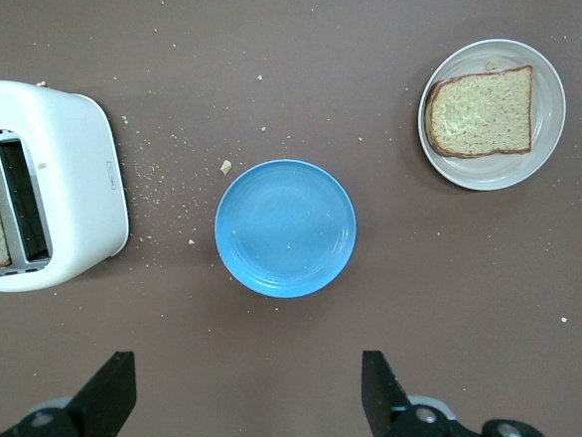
Q: What two moves in the plane at right angles to the fingers would put the TCP in line with the white toaster in centimeters? Answer in JSON. Count left and up as positive.
A: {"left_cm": 21.2, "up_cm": 8.8}
Q: How far vertically does the blue plate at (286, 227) sit from the gripper's forward line, in the gripper's own frame in centimeters? Answer in JSON. Positive means up.
A: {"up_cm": 0.7}
Q: Sideways adjustment for the blue plate in centimeters? Answer in JSON. Positive means left.
A: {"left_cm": -2.7}
Q: How far past the fingertips, in the pointing direction, is the white toaster in centimeters? Answer in JSON.
A: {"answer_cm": 24.5}
